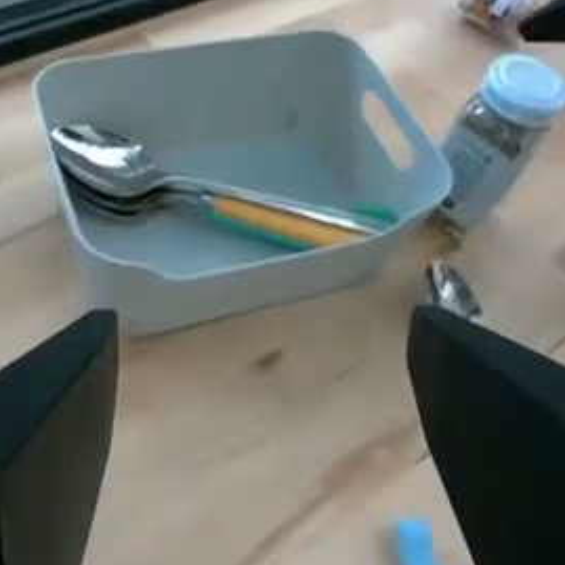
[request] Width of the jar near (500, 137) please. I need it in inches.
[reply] 1.8 in
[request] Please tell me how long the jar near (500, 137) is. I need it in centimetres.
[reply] 9.8 cm
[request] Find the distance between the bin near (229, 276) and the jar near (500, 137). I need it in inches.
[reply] 6.7 in
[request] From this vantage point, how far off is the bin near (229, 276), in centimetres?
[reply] 32.7 cm
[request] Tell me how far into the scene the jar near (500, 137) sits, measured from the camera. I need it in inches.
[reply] 14.5 in
